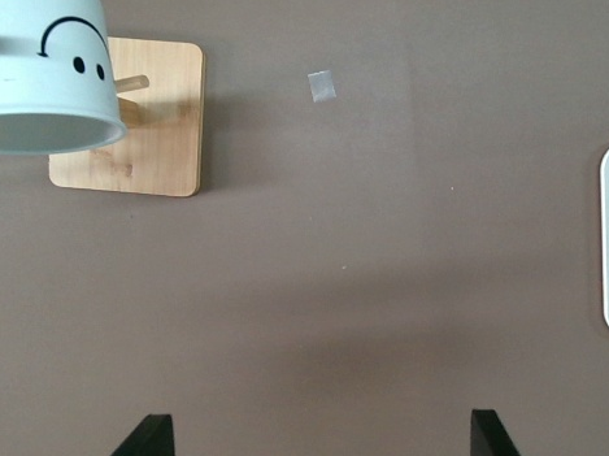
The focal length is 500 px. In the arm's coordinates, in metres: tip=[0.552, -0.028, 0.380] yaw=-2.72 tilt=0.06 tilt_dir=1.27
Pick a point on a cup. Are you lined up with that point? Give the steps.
Cup: pixel (16, 60)
Spot straight below the gripper: (361, 244)
Gap right in the picture ≈ -0.162 m
Gap up in the picture ≈ 0.139 m
Picture right, in the arm's axes = (cos(yaw), sin(yaw)) = (cos(-2.72), sin(-2.72)) = (-0.912, -0.409)
Picture up, in the arm's axes = (-sin(yaw), cos(yaw)) = (0.409, -0.912)
Move = gap right · picture right + gap up · picture up = -0.162 · (-0.912, -0.409) + 0.139 · (0.409, -0.912) = (0.205, -0.061) m
Target = tip + move = (0.552, -0.028) + (0.205, -0.061) = (0.757, -0.089) m
Length of the move = √(0.205² + (-0.061)²) = 0.214 m
Lined up (within 0.02 m)? 0.214 ≥ 0.02, so no
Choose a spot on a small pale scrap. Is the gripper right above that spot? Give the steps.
Small pale scrap: pixel (322, 85)
Spot straight below the gripper: (361, 244)
Gap right in the picture ≈ -0.038 m
Gap up in the picture ≈ 0.168 m
Picture right, in the arm's axes = (cos(yaw), sin(yaw)) = (cos(-2.72), sin(-2.72)) = (-0.912, -0.409)
Picture up, in the arm's axes = (-sin(yaw), cos(yaw)) = (0.409, -0.912)
Move = gap right · picture right + gap up · picture up = -0.038 · (-0.912, -0.409) + 0.168 · (0.409, -0.912) = (0.103, -0.138) m
Target = tip + move = (0.552, -0.028) + (0.103, -0.138) = (0.655, -0.166) m
Length of the move = √(0.103² + (-0.138)²) = 0.172 m
Lined up (within 0.02 m)? 0.172 ≥ 0.02, so no
